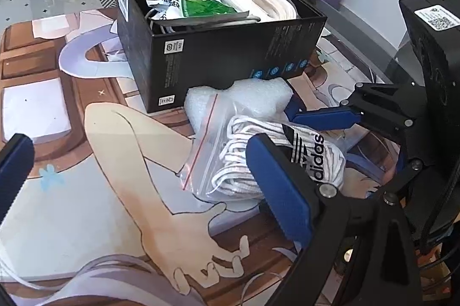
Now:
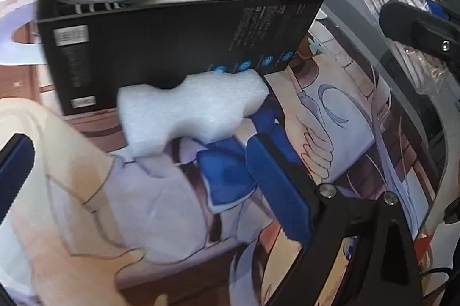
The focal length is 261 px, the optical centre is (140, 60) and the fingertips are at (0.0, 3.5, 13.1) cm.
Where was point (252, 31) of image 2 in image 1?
[280, 44]
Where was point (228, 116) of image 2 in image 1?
[266, 109]
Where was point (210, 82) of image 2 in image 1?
[251, 85]
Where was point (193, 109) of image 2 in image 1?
[242, 104]
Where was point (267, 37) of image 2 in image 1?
[289, 49]
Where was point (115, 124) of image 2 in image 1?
[186, 118]
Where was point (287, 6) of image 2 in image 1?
[302, 25]
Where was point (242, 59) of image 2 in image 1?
[273, 66]
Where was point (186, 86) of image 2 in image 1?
[234, 88]
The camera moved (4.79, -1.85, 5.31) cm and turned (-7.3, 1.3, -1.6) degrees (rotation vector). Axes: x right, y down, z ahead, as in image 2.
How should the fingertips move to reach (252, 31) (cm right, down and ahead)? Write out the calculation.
Same point in image 1: (280, 44)
Lens distortion: too large to triangulate
Depth: about 14.5 cm
Right of the camera: about 6.7 cm
Down from the camera: about -1.7 cm
Offset = (right, down, depth) - fingertips = (6.7, -1.7, 14.5) - (0.0, 3.5, 13.1) = (6.7, -5.2, 1.4) cm
Would the fingertips close on that exact spot? no
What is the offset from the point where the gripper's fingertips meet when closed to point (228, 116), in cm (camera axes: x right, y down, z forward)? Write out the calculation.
Same point in image 1: (266, 109)
Lens distortion: too large to triangulate
Depth: about 13.6 cm
Right of the camera: about 4.8 cm
Down from the camera: about 3.1 cm
Offset = (right, down, depth) - fingertips = (4.8, 3.1, 13.6) - (0.0, 3.5, 13.1) = (4.8, -0.4, 0.5) cm
Would the fingertips close on that exact spot? maybe
